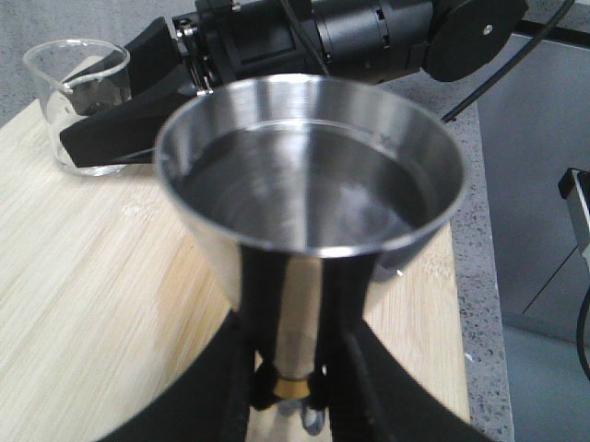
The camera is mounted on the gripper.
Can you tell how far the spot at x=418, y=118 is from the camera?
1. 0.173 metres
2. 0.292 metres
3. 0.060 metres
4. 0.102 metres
4. 0.102 metres
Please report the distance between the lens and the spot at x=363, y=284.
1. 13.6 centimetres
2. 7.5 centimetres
2. 7.5 centimetres
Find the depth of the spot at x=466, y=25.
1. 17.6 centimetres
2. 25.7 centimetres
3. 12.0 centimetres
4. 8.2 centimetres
2. 25.7 centimetres
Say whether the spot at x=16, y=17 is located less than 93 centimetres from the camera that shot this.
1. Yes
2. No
1. Yes
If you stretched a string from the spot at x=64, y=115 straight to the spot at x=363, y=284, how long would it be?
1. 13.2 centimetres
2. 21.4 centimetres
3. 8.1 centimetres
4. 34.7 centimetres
2. 21.4 centimetres
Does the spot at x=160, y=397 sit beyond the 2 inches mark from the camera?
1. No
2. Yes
2. Yes
